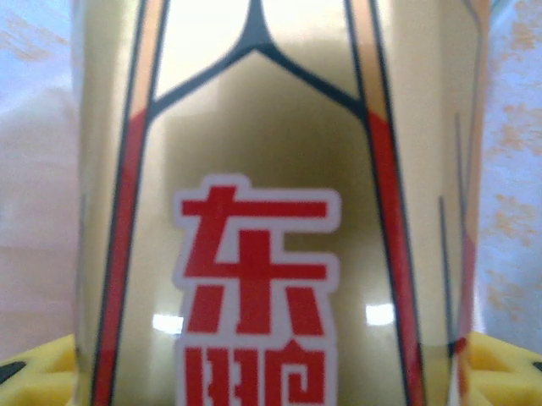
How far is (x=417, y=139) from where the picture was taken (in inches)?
2.16

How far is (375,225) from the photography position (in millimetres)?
54

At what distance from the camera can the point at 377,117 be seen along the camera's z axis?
5.4 centimetres

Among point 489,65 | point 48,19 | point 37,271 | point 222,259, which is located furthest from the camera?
point 489,65

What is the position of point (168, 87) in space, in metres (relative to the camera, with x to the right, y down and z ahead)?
(-0.017, -0.018, 0.054)

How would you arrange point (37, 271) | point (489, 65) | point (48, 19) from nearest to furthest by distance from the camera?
1. point (37, 271)
2. point (48, 19)
3. point (489, 65)

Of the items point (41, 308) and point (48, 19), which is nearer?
point (41, 308)

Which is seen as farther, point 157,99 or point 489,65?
point 489,65

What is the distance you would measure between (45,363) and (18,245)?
0.16 meters

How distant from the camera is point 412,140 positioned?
0.179 feet

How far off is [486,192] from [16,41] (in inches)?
19.12

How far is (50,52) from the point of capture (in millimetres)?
294

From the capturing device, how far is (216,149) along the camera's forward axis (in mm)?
53

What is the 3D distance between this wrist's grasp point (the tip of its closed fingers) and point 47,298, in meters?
0.20

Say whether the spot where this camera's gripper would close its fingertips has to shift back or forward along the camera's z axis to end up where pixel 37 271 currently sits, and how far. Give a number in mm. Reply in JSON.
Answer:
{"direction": "forward", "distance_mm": 113}

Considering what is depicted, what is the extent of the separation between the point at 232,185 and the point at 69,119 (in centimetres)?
17.7

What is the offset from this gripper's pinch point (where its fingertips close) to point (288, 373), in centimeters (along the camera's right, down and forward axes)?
(0.2, -0.8, -4.1)

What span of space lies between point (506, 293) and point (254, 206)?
0.42 meters

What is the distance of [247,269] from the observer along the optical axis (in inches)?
2.08

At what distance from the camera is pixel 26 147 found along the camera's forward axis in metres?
0.17

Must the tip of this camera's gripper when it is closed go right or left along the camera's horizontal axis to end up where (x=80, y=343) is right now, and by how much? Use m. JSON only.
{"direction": "left", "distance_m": 0.035}

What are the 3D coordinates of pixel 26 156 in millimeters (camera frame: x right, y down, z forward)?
(-133, -24, 176)

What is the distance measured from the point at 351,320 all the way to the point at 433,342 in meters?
0.02

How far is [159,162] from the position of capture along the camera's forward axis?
5.4 cm

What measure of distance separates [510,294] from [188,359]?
0.42 meters

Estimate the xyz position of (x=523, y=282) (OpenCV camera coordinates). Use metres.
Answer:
(0.260, 0.087, 0.342)
